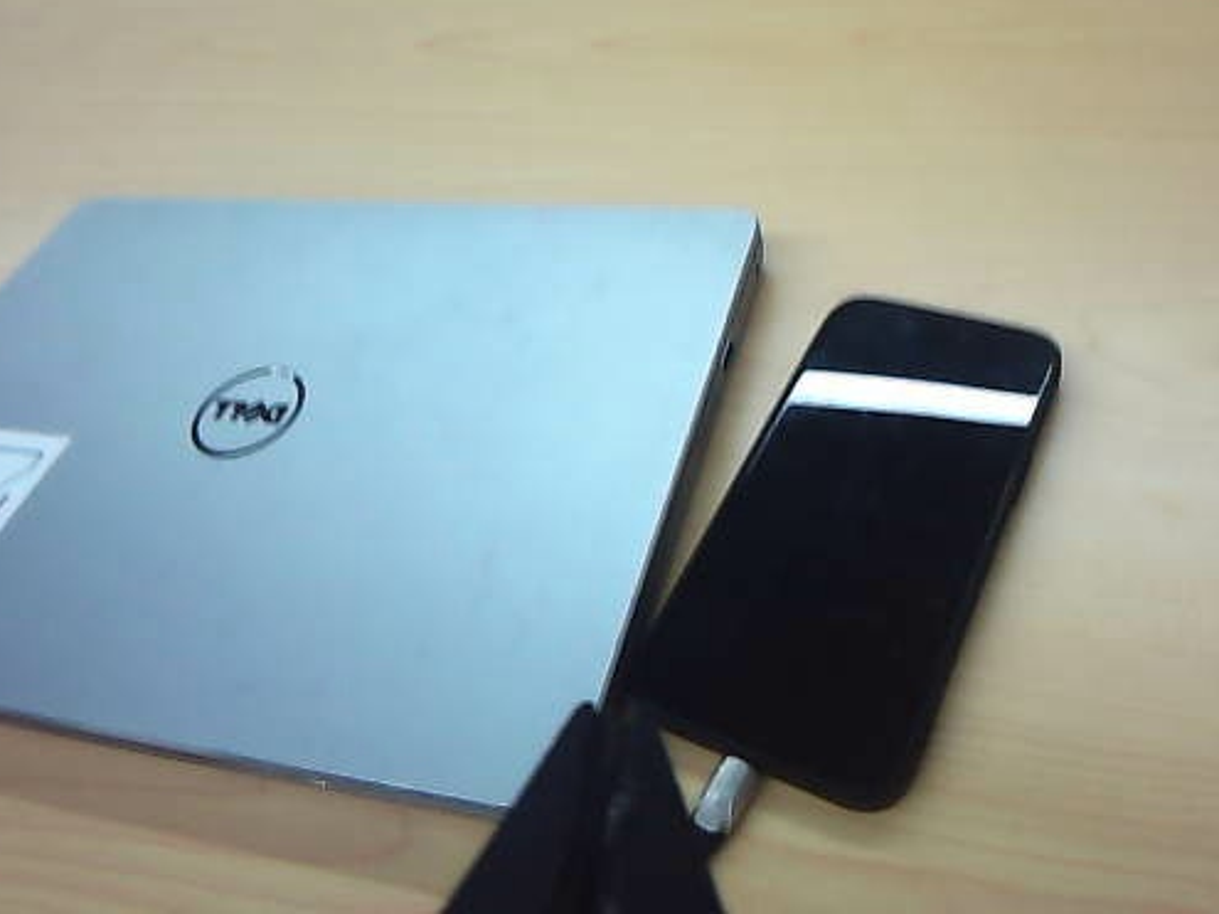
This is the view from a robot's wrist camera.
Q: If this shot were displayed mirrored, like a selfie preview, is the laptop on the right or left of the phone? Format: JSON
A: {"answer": "right"}
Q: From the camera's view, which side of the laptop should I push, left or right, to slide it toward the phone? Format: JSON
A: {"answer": "left"}
